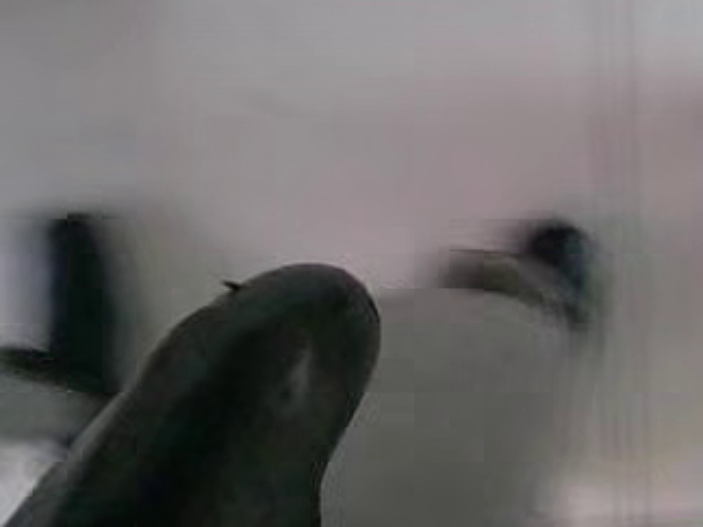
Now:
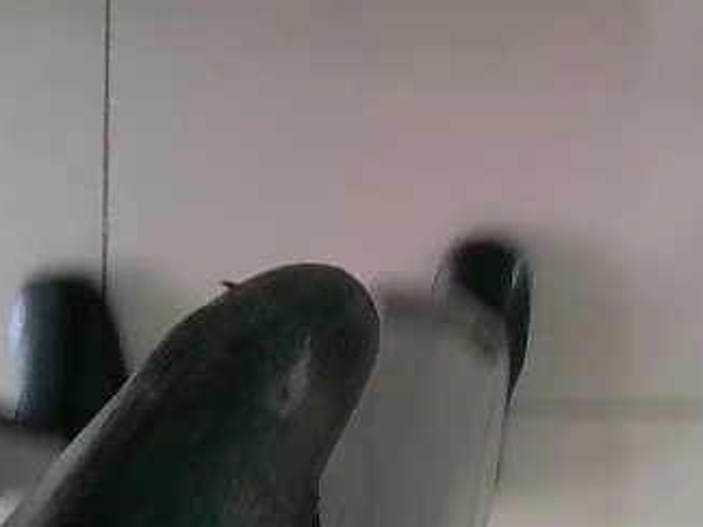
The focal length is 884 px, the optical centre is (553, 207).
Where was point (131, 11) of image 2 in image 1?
out of view
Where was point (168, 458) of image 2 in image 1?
on the gripper
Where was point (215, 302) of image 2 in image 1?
on the gripper
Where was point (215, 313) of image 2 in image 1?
on the gripper
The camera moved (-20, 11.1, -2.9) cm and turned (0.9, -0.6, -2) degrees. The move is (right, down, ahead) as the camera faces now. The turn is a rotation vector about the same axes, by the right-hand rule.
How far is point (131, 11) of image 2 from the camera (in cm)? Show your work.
In image 1: out of view, so can't triangulate
Depth by eye: about 67.2 cm
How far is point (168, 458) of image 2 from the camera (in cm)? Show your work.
In image 1: it moves with the camera, so can't triangulate
Depth by eye: about 6.5 cm
